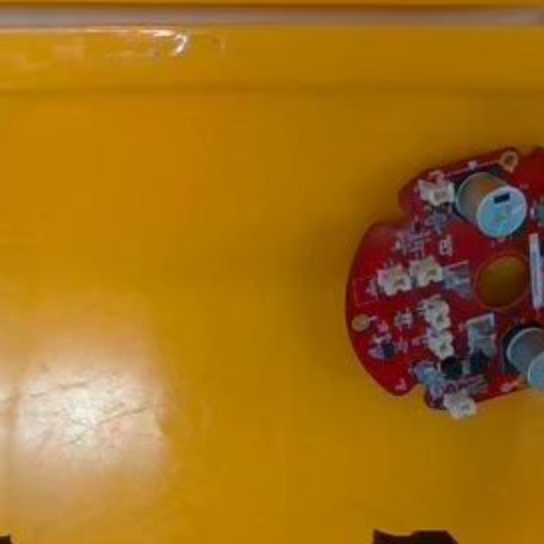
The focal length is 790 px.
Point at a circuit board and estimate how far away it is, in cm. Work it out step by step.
Pixel: (429, 299)
Endpoints: (373, 377), (537, 213)
Size in pixels = sqrt((537 - 373)**2 + (377 - 213)**2) = 232 px
Physical size ~ 7.6 cm
Depth = focal length * physical size / size in pixels = 790 * 7.6 / 232 = 25.9 cm
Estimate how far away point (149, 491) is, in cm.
30.1
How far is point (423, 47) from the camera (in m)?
0.17
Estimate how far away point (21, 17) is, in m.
0.17
